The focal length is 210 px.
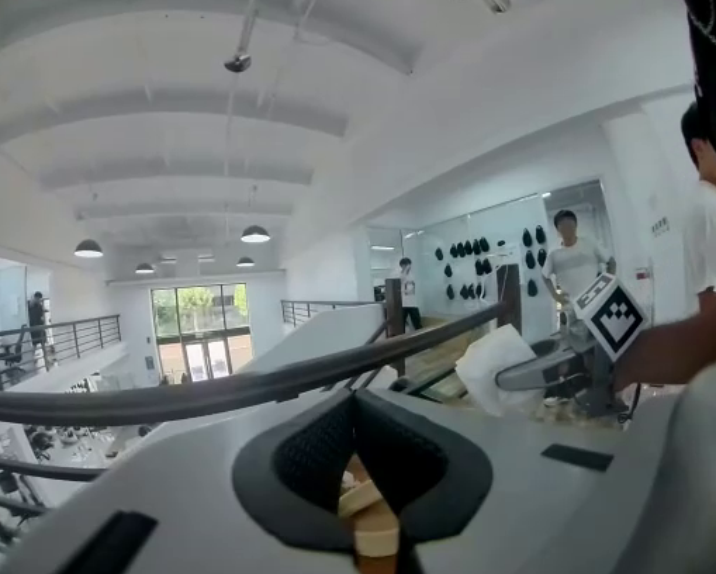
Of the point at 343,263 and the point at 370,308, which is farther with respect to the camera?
the point at 343,263

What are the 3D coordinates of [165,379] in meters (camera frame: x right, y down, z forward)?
(-6.158, 2.980, 5.022)

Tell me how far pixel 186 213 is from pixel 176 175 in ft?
4.119

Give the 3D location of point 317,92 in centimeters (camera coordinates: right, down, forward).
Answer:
(-50.0, -251.8, 213.8)

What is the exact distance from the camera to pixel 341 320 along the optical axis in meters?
2.155

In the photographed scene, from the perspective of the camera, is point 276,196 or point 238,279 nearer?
point 276,196

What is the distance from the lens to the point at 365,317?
234.0cm

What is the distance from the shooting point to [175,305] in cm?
529.5

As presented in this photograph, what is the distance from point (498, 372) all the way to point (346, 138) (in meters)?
3.712

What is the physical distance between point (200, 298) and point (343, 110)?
6143 millimetres

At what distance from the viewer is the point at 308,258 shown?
15.864 ft

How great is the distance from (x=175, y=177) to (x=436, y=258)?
5090 mm

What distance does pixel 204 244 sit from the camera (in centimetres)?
503.6

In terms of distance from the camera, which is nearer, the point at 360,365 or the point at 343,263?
the point at 360,365

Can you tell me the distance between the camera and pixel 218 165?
10.256 ft

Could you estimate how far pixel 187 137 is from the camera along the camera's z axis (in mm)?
2242

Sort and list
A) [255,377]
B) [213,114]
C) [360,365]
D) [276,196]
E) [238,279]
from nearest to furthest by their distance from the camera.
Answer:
[255,377] < [360,365] < [213,114] < [276,196] < [238,279]

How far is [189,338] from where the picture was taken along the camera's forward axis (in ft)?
17.565

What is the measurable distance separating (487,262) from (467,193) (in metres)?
1.159

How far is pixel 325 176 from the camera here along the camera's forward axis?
364.2 centimetres

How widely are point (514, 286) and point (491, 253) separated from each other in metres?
2.116

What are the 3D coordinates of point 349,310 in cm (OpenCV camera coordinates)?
(-8.9, 24.7, 223.8)

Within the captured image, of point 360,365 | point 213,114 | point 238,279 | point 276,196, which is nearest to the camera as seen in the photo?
point 360,365
